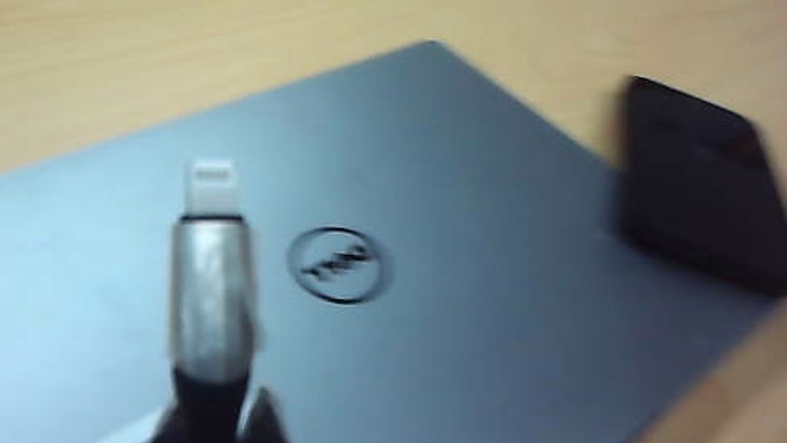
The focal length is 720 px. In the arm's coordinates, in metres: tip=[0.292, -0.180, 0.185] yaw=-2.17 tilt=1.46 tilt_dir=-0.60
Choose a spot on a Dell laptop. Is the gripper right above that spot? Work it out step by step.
Dell laptop: at (296, 283)
Where the gripper would land: (223, 414)
Offset right in the picture ~ 0.018 m
Offset up in the picture ~ 0.142 m
Picture right, in the arm's axes = (cos(yaw), sin(yaw)) = (cos(-2.17), sin(-2.17)) = (-0.564, -0.826)
Picture up, in the arm's axes = (-sin(yaw), cos(yaw)) = (0.826, -0.564)
Move = offset right * picture right + offset up * picture up = 0.018 * (-0.564, -0.826) + 0.142 * (0.826, -0.564) = (0.107, -0.095) m
Goal = tip + move = (0.292, -0.180) + (0.107, -0.095) = (0.399, -0.275) m
Distance to move = sqrt(0.107**2 + (-0.095)**2) = 0.143 m
Lined up (within 0.02 m)? 0.143 >= 0.02, so no
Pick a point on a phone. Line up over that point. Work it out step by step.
Phone: at (700, 181)
Where the gripper would land: (223, 414)
Offset right in the picture ~ 0.218 m
Offset up in the picture ~ 0.227 m
Picture right, in the arm's axes = (cos(yaw), sin(yaw)) = (cos(-2.17), sin(-2.17)) = (-0.564, -0.826)
Picture up, in the arm's axes = (-sin(yaw), cos(yaw)) = (0.826, -0.564)
Move = offset right * picture right + offset up * picture up = 0.218 * (-0.564, -0.826) + 0.227 * (0.826, -0.564) = (0.065, -0.308) m
Goal = tip + move = (0.292, -0.180) + (0.065, -0.308) = (0.357, -0.488) m
Distance to move = sqrt(0.065**2 + (-0.308)**2) = 0.315 m
Lined up already (within 0.02 m)? 0.315 >= 0.02, so no
